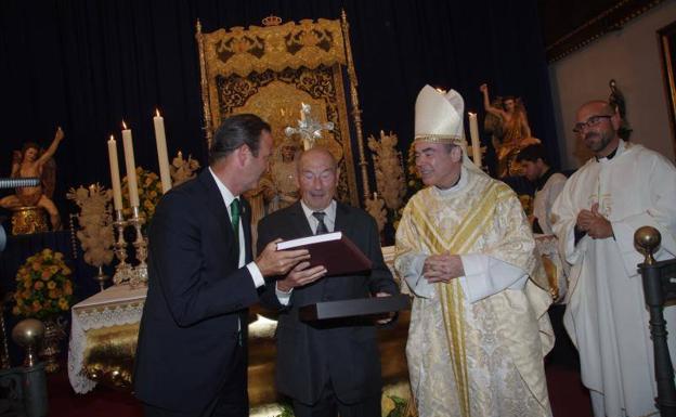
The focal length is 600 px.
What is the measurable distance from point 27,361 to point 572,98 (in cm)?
890

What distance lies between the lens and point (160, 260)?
2092 millimetres

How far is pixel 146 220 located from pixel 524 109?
21.5ft

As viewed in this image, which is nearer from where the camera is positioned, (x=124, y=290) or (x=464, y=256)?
(x=464, y=256)

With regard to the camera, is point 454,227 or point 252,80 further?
point 252,80

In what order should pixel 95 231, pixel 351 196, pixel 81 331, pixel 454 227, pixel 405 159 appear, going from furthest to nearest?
pixel 405 159 → pixel 351 196 → pixel 95 231 → pixel 81 331 → pixel 454 227

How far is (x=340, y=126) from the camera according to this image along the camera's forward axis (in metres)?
7.27

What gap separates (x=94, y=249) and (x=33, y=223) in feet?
7.07

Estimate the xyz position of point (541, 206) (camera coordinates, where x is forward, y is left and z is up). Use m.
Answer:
(5.86, -1.99, 0.02)

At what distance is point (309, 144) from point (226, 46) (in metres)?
3.18

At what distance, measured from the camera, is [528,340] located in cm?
262

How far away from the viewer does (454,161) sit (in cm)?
282

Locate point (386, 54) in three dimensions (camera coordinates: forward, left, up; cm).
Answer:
(959, -77, 246)

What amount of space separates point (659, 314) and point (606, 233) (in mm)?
1251

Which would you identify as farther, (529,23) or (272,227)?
(529,23)

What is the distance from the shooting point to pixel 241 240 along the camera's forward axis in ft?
8.09

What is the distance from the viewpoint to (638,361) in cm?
338

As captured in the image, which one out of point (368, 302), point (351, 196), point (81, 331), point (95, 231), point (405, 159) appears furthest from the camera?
point (405, 159)

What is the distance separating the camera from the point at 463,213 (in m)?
2.77

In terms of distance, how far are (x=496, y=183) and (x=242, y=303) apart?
4.46 feet

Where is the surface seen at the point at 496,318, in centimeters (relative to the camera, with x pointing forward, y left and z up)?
(268, -71, -49)

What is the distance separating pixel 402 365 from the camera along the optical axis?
4023 mm

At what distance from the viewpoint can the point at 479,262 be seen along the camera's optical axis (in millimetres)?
2584
